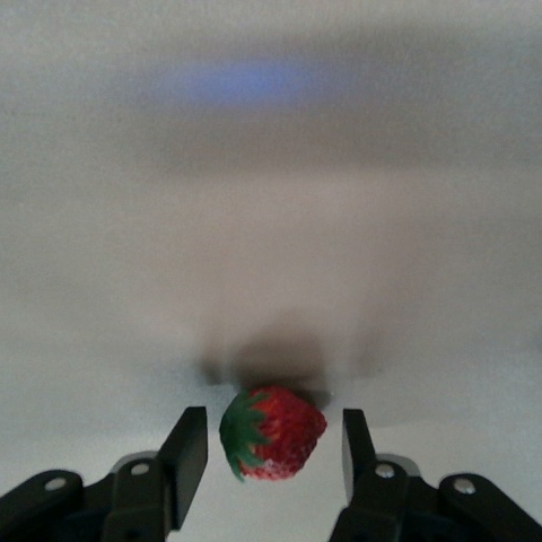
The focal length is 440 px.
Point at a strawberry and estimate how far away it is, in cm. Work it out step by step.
Location: (271, 429)
Edges: (238, 477), (293, 394)
Size in pixels = √((293 − 238)² + (477 − 394)²) = 100 px
True size ≈ 3.2 cm
Depth = focal length × true size ÷ size in pixels = 440 × 3.2 ÷ 100 = 14.1 cm
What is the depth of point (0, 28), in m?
0.10
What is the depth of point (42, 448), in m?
0.17
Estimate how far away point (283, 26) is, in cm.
10.2
